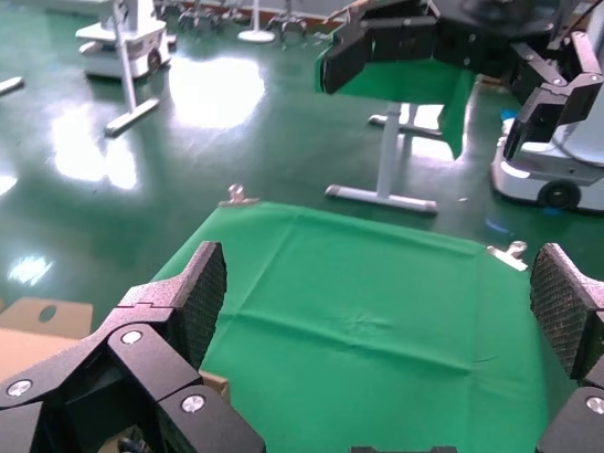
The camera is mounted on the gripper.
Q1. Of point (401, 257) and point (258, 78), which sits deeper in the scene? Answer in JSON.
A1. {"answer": "point (258, 78)"}

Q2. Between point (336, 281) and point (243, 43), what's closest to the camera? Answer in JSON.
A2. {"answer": "point (336, 281)"}

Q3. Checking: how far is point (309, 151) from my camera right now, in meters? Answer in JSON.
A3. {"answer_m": 2.75}

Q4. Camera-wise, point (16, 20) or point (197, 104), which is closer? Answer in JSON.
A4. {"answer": "point (197, 104)"}

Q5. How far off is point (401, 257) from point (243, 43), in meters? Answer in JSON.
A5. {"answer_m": 4.03}

